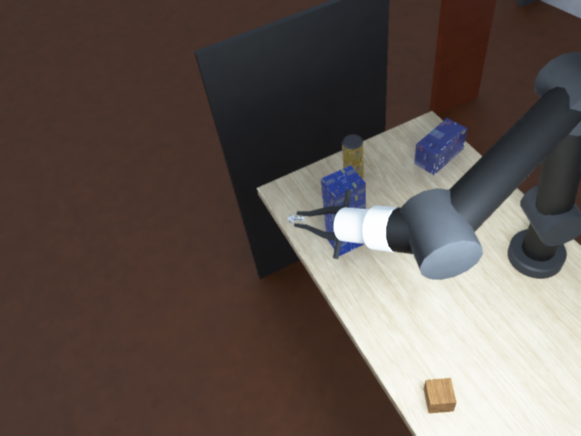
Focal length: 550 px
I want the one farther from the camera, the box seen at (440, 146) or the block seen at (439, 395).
The box.
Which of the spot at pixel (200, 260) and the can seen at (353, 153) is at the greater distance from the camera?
The spot at pixel (200, 260).
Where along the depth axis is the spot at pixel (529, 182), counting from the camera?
About 2.42 m.
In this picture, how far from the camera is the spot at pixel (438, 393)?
About 1.03 m.
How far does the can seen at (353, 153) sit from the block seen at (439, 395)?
About 0.61 m.
